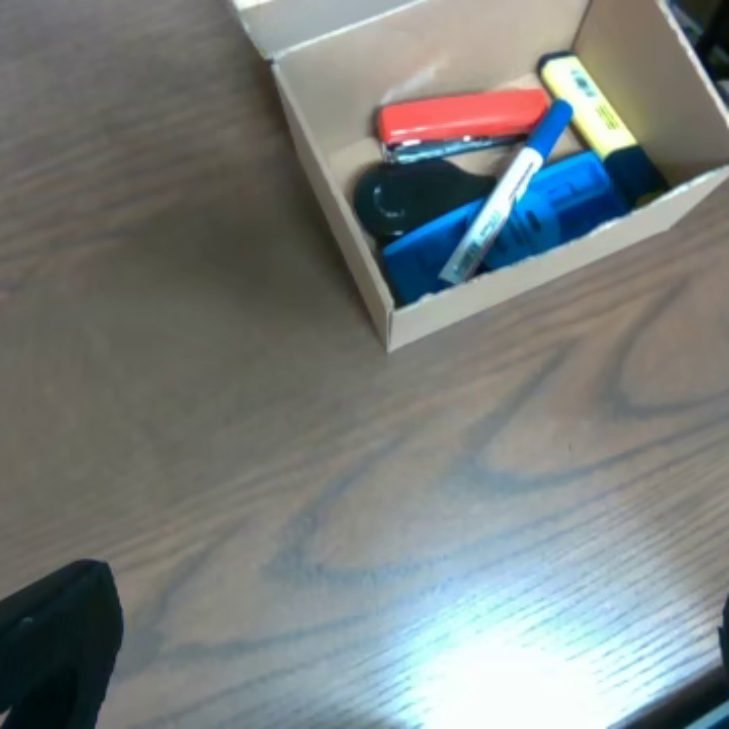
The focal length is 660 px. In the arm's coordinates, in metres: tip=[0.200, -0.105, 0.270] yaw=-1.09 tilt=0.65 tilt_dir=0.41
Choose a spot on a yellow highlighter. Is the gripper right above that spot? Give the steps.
Yellow highlighter: pixel (634, 173)
Where the gripper would land: (386, 522)
Gap right in the image ≈ 0.139 m
Gap up in the image ≈ 0.199 m
Image right, in the arm's axes = (cos(yaw), sin(yaw)) = (cos(-1.09), sin(-1.09)) = (0.462, -0.887)
Image up, in the arm's axes = (-sin(yaw), cos(yaw)) = (0.887, 0.462)
Move = gap right × image right + gap up × image up = 0.139 × (0.462, -0.887) + 0.199 × (0.887, 0.462) = (0.241, -0.031) m
Target = tip + move = (0.200, -0.105) + (0.241, -0.031) = (0.441, -0.136) m
Distance to move = √(0.241² + (-0.031)²) = 0.243 m
Lined up (within 0.02 m)? 0.243 ≥ 0.02, so no
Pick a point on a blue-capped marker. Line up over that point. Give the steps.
Blue-capped marker: pixel (484, 229)
Where the gripper would land: (386, 522)
Gap right in the image ≈ 0.052 m
Gap up in the image ≈ 0.161 m
Image right, in the arm's axes = (cos(yaw), sin(yaw)) = (cos(-1.09), sin(-1.09)) = (0.462, -0.887)
Image up, in the arm's axes = (-sin(yaw), cos(yaw)) = (0.887, 0.462)
Move = gap right × image right + gap up × image up = 0.052 × (0.462, -0.887) + 0.161 × (0.887, 0.462) = (0.167, 0.028) m
Target = tip + move = (0.200, -0.105) + (0.167, 0.028) = (0.367, -0.077) m
Distance to move = √(0.167² + 0.028²) = 0.169 m
Lined up to begin with (within 0.02 m)? 0.169 ≥ 0.02, so no
